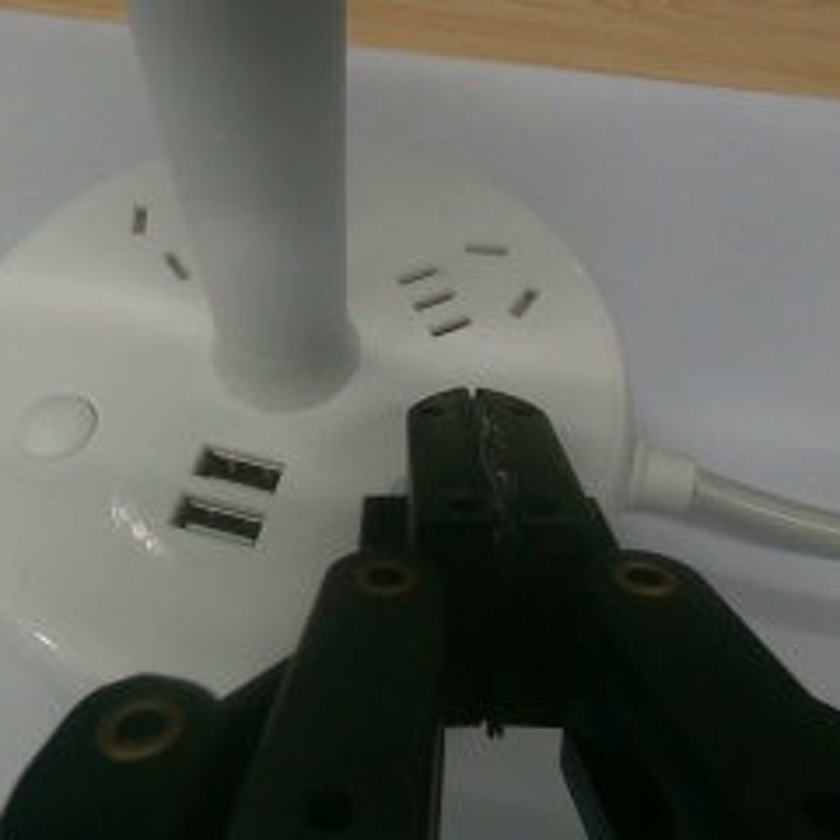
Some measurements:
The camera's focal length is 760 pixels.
Operator: Would pulling the round button at (54, 421) to the right bring it closer to the centre of the photo?
Robot: yes
Operator: Which side of the frame, left or right, is free of the USB ports at (239, 470)?
Robot: right
Operator: To keep the round button at (54, 421) in the shot while discarding one half, right or left, which half goes?
Robot: right
